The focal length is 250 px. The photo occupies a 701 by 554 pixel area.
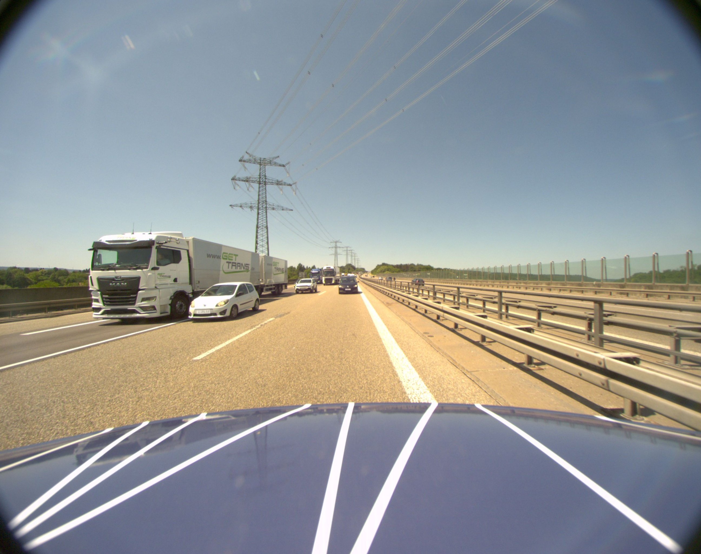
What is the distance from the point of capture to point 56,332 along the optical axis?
29.3ft

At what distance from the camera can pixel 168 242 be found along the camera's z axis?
10.1 m

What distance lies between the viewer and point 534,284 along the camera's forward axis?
32.8m

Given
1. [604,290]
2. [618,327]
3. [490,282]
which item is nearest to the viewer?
[618,327]

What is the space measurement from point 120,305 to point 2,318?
837 centimetres

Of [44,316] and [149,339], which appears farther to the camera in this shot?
[44,316]

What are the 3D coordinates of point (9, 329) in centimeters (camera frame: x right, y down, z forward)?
(-1359, 199, 978)

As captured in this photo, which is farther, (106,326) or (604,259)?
(604,259)

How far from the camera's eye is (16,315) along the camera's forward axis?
39.7ft

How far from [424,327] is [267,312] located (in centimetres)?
819

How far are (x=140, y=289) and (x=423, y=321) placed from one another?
33.8 feet

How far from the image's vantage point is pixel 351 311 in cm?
1208

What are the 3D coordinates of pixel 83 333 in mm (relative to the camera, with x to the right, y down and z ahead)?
(-9191, 1848, 8448)

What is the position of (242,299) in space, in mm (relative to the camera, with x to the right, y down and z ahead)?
(-4733, 844, 10706)

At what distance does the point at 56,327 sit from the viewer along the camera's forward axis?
9985 mm

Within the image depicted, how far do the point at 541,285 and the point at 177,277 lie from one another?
3793 cm

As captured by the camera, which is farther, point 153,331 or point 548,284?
point 548,284

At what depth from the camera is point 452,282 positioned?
5790 cm

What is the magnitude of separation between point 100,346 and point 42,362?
1.24m

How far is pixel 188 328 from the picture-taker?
8.97m

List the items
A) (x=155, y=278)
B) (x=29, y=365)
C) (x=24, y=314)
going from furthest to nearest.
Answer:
(x=24, y=314)
(x=155, y=278)
(x=29, y=365)

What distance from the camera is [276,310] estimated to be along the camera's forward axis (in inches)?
510

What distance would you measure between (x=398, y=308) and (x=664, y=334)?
28.3 ft
